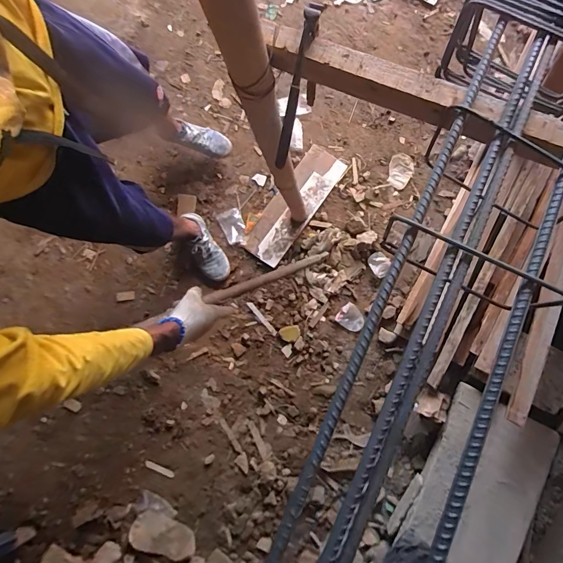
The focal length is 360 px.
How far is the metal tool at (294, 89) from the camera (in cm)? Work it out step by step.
Edges: (316, 2), (275, 167)
True size across the line of sight: about 24.2 cm
Size in the image = sqrt((316 - 275)^2 + (167 - 2)^2) = 170 px
Distance from the camera = focal length * true size / size in the image = 360 * 24.2 / 170 = 51.2 cm
